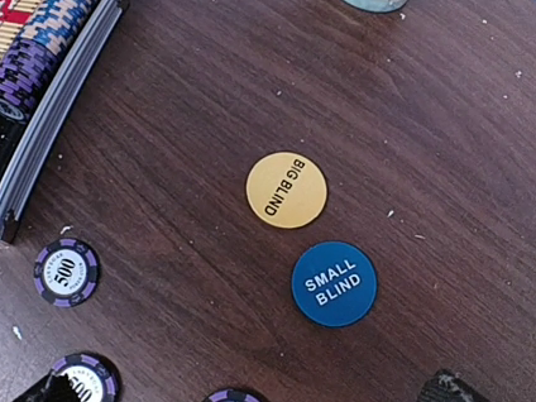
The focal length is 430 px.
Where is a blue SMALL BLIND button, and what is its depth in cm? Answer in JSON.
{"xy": [334, 283], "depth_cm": 23.0}
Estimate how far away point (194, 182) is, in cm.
25.4
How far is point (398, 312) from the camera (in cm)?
22.6
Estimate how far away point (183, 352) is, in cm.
21.4
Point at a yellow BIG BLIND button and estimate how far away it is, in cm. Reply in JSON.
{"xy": [286, 190], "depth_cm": 25.2}
